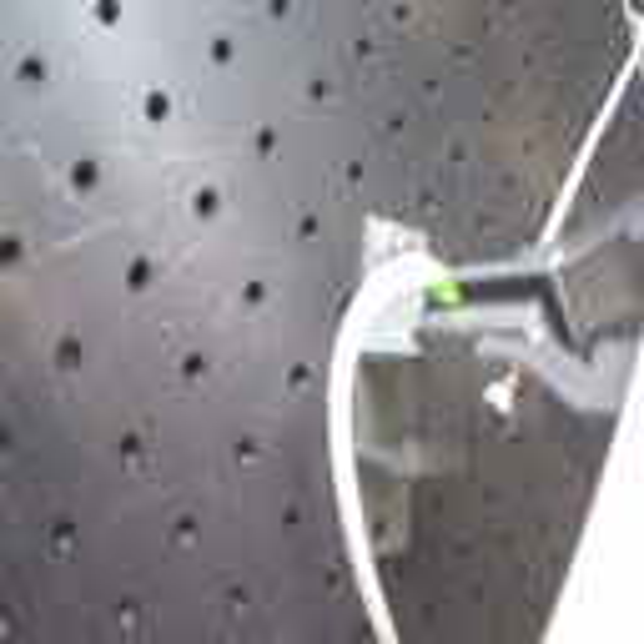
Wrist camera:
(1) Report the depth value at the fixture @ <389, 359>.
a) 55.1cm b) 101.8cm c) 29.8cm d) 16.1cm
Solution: d)
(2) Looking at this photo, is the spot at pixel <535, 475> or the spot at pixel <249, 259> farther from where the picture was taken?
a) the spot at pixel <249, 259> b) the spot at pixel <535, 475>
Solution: b)
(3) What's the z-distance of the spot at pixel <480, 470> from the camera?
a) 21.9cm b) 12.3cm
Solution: a)
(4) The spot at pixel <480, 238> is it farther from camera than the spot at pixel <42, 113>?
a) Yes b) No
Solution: a)
